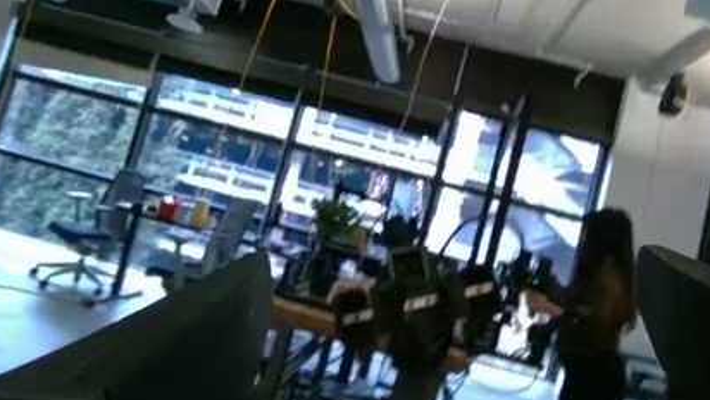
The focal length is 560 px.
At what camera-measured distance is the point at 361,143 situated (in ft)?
16.054

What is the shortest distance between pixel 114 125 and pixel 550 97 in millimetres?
3854

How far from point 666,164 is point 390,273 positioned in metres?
4.641

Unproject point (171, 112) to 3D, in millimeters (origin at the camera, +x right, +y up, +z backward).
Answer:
(-1611, 774, -5048)

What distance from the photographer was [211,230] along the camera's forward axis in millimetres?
4033

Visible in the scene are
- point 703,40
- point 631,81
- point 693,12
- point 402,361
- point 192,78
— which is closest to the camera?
point 402,361

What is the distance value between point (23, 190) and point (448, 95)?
378.1cm

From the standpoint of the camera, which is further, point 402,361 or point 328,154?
point 328,154

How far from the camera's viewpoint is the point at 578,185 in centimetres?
470.6

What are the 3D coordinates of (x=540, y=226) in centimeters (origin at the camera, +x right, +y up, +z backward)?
(160.1, -23.0, -471.4)

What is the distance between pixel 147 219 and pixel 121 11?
2207 mm

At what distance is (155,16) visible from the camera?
17.017 ft

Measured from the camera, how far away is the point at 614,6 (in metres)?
3.758

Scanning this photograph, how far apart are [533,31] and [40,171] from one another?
4.361 meters

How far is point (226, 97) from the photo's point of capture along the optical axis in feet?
16.522

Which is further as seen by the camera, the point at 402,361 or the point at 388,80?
the point at 388,80

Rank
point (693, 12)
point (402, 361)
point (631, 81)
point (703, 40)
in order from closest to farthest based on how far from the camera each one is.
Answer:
point (402, 361) < point (693, 12) < point (703, 40) < point (631, 81)

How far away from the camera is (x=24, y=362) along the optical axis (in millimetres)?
3021

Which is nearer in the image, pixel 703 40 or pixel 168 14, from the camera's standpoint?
pixel 703 40

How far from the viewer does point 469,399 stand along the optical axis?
12.224ft

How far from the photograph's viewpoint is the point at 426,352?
0.656m

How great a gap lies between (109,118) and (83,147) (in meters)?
0.333

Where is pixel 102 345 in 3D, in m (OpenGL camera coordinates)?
(-0.031, -0.018, -0.072)
